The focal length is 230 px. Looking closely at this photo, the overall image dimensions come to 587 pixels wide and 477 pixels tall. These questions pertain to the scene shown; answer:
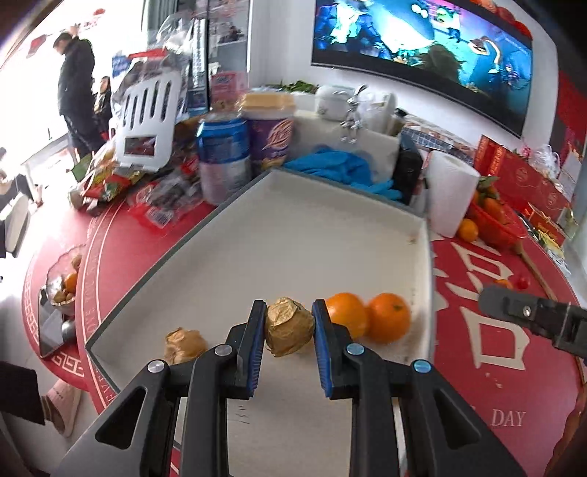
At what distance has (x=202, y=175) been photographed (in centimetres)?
23.9

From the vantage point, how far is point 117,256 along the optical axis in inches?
7.95

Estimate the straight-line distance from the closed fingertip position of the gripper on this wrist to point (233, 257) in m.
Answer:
0.09

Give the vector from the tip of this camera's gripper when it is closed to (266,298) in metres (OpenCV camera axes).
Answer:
(-0.017, 0.003, 0.045)

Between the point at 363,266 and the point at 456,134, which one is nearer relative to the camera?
the point at 363,266

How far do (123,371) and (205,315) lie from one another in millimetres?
83

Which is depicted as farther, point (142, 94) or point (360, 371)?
point (142, 94)

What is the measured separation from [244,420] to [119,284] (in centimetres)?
17.2

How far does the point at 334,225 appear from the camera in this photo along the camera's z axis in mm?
249

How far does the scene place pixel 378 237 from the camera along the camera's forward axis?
0.24 metres

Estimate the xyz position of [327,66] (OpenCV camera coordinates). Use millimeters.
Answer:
(306, -1416, 1288)

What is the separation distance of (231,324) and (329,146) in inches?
9.83

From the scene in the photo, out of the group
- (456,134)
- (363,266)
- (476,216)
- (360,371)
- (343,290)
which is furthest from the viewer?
(456,134)

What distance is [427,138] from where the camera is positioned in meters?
1.14

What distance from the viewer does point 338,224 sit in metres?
0.25

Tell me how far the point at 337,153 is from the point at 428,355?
248 mm

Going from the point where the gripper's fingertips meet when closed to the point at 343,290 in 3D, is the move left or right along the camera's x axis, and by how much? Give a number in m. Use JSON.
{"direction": "right", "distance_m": 0.047}

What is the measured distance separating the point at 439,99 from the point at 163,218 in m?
1.93

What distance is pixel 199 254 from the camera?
19.4 cm

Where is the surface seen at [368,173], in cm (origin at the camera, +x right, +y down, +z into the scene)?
(10.8, -10.4, 27.7)

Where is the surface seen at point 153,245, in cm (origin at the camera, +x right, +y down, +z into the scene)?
(-14.9, -0.6, 21.8)

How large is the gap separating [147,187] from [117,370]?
236mm

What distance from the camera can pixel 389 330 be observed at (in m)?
0.13

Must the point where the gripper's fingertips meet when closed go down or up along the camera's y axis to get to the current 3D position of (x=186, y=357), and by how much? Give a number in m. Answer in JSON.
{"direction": "down", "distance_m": 0.028}

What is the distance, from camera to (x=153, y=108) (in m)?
0.21

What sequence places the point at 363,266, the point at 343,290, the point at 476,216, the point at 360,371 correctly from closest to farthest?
the point at 360,371
the point at 343,290
the point at 363,266
the point at 476,216

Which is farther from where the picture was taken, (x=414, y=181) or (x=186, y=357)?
(x=414, y=181)
